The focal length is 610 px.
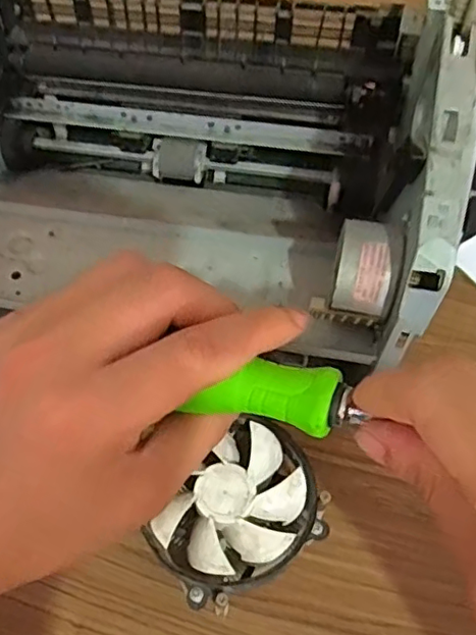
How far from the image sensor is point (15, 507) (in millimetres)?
185

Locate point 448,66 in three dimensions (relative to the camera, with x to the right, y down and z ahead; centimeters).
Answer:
(9.6, -11.3, 30.8)

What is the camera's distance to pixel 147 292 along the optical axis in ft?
0.636

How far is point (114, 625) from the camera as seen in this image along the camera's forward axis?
332 millimetres

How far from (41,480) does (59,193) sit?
0.947ft

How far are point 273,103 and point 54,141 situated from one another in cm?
16.6

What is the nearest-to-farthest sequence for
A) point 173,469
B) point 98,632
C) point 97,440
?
1. point 97,440
2. point 173,469
3. point 98,632

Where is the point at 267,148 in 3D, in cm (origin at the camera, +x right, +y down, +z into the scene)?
(1.9, -11.7, 45.4)

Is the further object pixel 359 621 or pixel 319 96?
pixel 319 96

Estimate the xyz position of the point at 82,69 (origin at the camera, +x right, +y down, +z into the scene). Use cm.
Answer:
(-10.8, -16.8, 43.9)

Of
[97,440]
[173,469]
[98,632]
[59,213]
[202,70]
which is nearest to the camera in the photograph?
[97,440]

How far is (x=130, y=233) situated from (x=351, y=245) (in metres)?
0.138

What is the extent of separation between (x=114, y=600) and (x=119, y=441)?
0.208 m

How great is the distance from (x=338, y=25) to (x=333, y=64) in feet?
0.073

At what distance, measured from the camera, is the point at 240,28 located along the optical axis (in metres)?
0.409

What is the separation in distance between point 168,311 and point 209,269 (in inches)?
6.70

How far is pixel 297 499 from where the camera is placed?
0.313 meters

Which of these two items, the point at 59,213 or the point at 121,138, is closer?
the point at 59,213

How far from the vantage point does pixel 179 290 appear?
194 millimetres

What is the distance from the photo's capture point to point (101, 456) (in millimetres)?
180

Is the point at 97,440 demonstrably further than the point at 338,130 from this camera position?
No

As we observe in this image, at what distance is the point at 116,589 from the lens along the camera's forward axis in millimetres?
343

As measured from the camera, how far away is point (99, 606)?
33.7cm
